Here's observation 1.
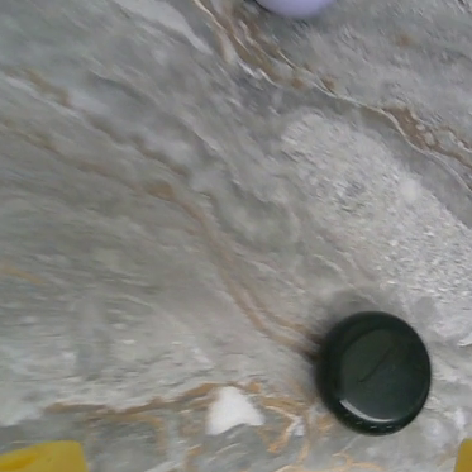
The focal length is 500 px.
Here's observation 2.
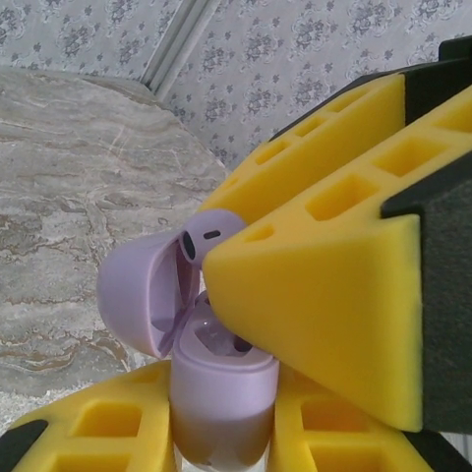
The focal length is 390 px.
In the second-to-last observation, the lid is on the right.
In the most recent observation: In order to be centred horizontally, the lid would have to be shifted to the right.
